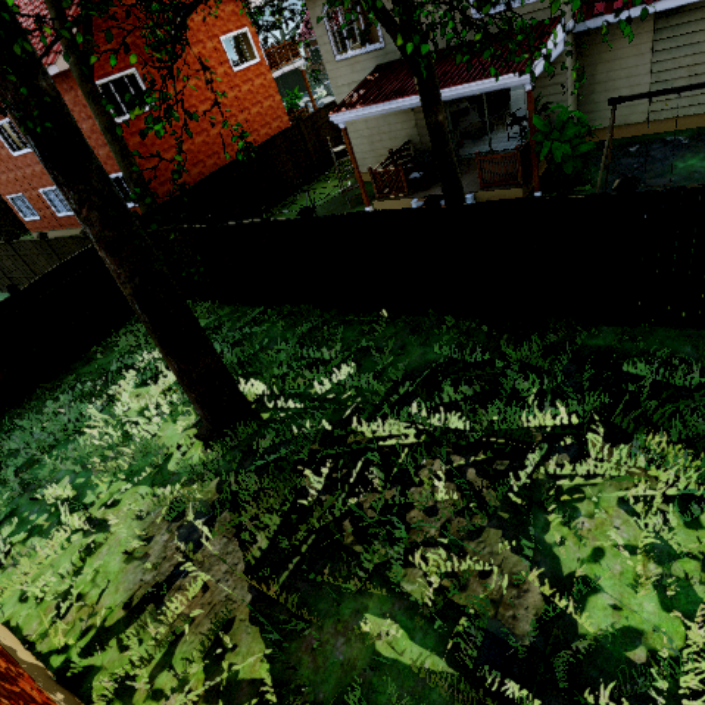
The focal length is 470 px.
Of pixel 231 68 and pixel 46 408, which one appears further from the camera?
pixel 231 68

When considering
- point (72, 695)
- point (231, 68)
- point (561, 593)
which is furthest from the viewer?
point (231, 68)

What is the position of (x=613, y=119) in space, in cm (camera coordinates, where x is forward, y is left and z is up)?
(1006, -556, 488)

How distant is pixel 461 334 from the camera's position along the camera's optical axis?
30.6ft

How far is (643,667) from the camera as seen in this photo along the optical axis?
4113 mm

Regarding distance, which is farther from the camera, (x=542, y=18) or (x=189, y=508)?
(x=542, y=18)

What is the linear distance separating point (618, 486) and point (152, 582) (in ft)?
22.1

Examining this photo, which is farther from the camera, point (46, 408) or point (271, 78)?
point (271, 78)

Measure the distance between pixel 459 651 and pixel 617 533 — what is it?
229 cm

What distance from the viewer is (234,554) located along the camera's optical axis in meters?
6.89

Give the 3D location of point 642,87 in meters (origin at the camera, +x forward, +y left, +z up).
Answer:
(13.64, -8.38, 7.55)

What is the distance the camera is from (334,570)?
611 cm

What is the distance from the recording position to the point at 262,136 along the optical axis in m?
25.8

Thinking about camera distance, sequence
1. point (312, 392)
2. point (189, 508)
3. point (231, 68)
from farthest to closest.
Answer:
point (231, 68), point (312, 392), point (189, 508)

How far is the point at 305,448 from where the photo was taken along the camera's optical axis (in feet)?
26.5

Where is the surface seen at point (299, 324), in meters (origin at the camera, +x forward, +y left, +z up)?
(11.45, 1.22, 0.60)

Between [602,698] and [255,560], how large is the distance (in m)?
4.60

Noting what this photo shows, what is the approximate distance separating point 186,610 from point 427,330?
653 centimetres

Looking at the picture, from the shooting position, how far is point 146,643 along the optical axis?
619 centimetres

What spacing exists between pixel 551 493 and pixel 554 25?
12.5 metres

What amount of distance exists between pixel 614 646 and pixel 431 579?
2.02 meters

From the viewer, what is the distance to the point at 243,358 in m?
11.4

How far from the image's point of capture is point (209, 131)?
2333 cm
